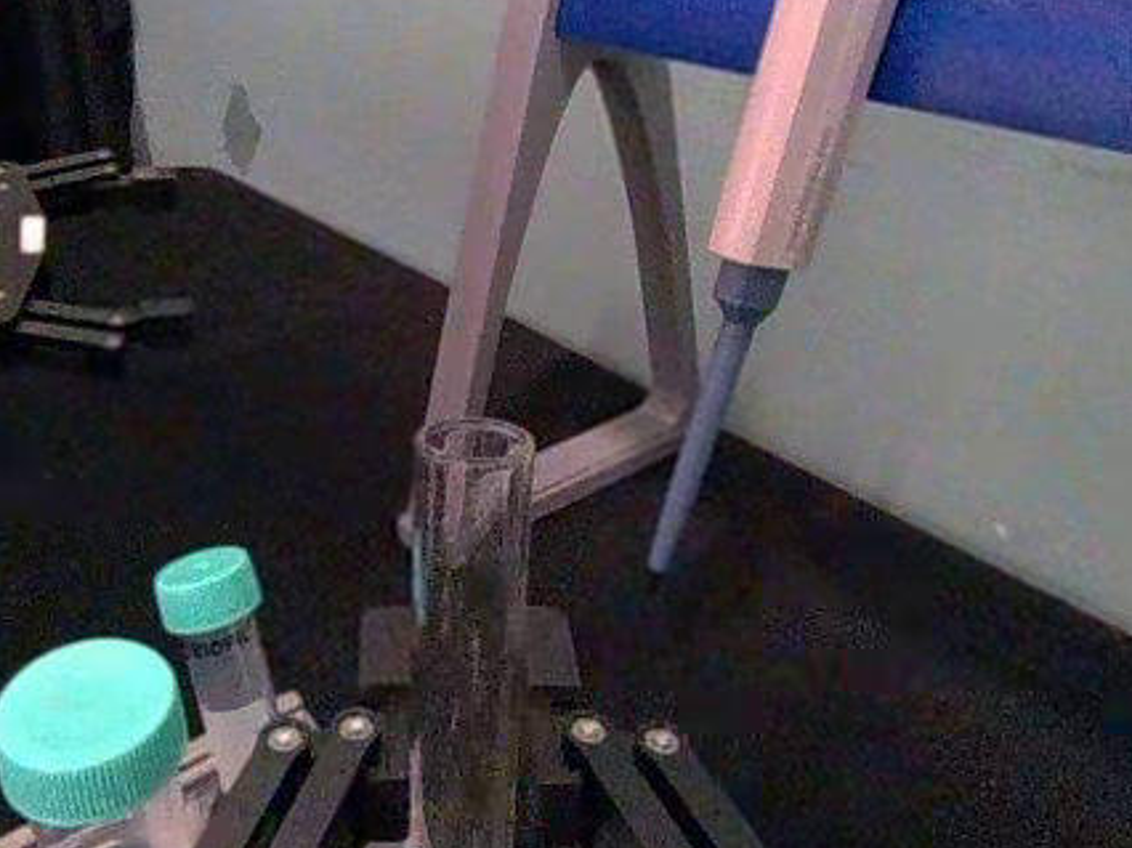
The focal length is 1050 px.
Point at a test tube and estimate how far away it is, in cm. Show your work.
Location: (466, 798)
Opposite edges: (418, 634), (525, 638)
Apparent size = √((525 − 418)² + (638 − 634)²) = 107 px
True size ≈ 1.4 cm
Distance from the camera = focal length × true size ÷ apparent size = 1050 × 1.4 ÷ 107 = 13.7 cm
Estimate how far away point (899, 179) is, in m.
0.407
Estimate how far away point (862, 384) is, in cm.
44.5
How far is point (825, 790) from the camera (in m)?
0.318
